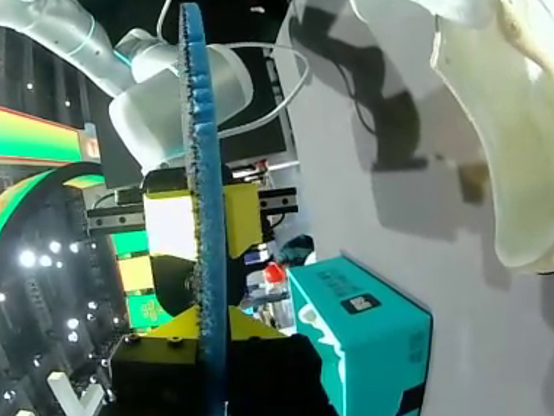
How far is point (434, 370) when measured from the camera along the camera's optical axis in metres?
0.37

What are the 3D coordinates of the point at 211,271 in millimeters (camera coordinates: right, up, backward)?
(-17, -17, -79)

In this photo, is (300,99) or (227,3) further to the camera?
(227,3)

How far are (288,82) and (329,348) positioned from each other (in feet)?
2.44

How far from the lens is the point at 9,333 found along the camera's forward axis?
314.7 cm

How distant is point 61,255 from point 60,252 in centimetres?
6.6

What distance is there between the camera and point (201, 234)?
0.08m

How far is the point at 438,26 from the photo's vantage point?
132 millimetres

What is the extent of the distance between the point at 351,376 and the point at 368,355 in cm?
3.5

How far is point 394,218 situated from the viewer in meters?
0.45

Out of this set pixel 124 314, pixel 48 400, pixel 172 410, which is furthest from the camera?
pixel 124 314

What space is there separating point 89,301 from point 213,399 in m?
6.90

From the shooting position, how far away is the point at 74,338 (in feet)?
15.45

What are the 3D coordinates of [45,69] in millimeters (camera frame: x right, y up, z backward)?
(-4663, 2886, -4531)

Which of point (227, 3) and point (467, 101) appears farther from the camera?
point (227, 3)

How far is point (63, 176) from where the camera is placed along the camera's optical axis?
4.53m

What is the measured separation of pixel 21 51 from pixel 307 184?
6.35 meters

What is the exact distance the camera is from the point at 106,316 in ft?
19.26

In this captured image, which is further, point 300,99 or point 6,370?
point 6,370

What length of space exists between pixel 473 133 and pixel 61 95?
7.12 metres

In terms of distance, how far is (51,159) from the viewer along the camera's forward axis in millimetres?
4225

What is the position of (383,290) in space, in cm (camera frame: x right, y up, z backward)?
(18.6, -14.1, -49.7)

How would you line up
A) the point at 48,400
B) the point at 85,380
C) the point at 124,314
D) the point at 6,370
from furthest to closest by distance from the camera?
the point at 124,314 → the point at 85,380 → the point at 48,400 → the point at 6,370
